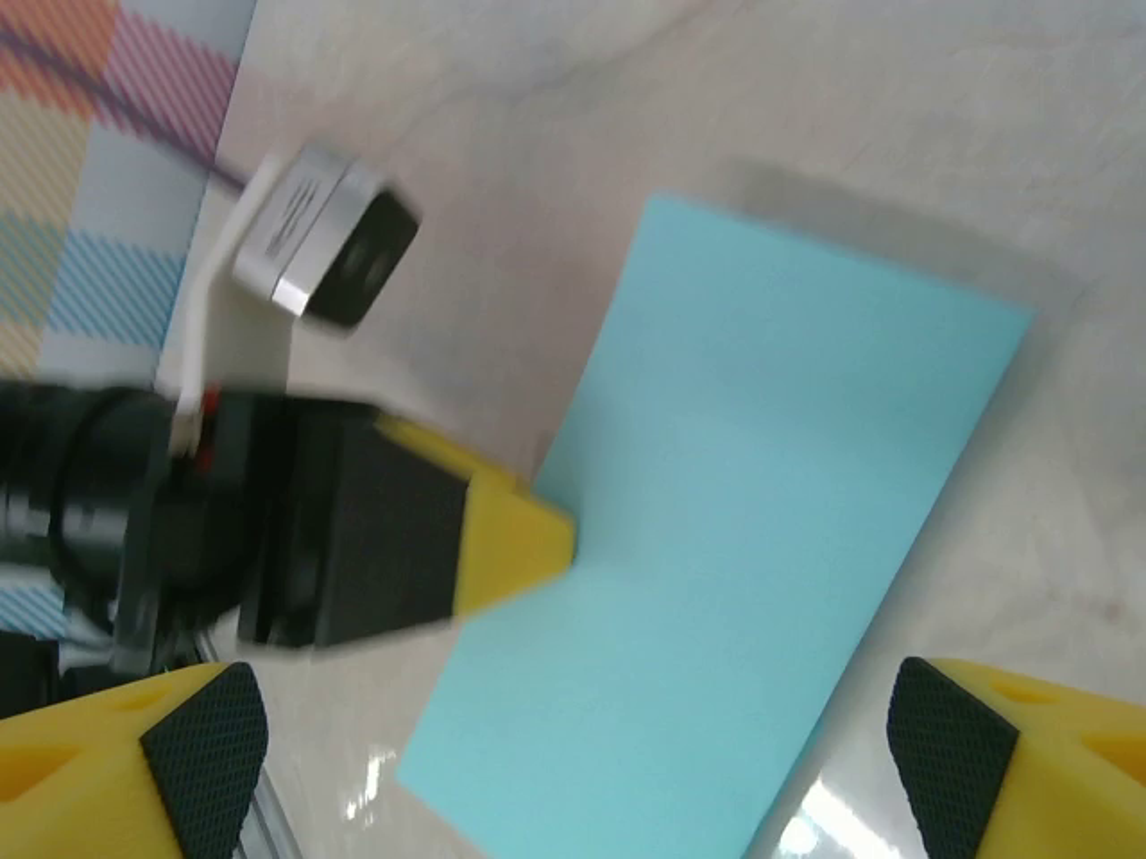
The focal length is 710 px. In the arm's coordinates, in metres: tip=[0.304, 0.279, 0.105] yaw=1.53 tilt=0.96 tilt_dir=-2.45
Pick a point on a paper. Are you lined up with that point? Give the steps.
Paper: pixel (785, 389)
Going straight down, the gripper lands at: (850, 643)
Error right in the picture ≈ -0.007 m
Error up in the picture ≈ 0.058 m
Picture right, in the arm's axes = (cos(yaw), sin(yaw)) = (cos(1.53), sin(1.53)) = (0.041, 0.999)
Picture up, in the arm's axes = (-sin(yaw), cos(yaw)) = (-0.999, 0.041)
Move = error right × picture right + error up × picture up = -0.007 × (0.041, 0.999) + 0.058 × (-0.999, 0.041) = (-0.058, -0.005) m
Target = tip + move = (0.304, 0.279) + (-0.058, -0.005) = (0.246, 0.274) m
Distance to move = √((-0.058)² + (-0.005)²) = 0.058 m
Lined up (within 0.02 m)? 0.058 ≥ 0.02, so no
